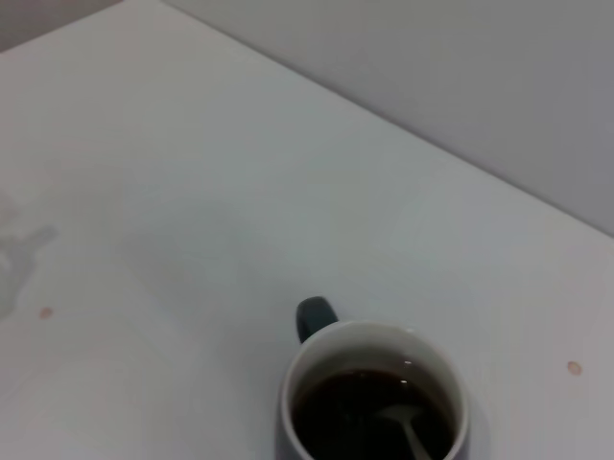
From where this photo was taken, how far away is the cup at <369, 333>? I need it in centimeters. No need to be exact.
29

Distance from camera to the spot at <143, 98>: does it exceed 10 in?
Yes.

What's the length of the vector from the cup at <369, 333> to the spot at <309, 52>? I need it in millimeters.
326

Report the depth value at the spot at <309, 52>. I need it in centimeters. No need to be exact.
54

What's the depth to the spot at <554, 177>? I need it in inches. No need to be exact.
17

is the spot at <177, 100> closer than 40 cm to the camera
No.

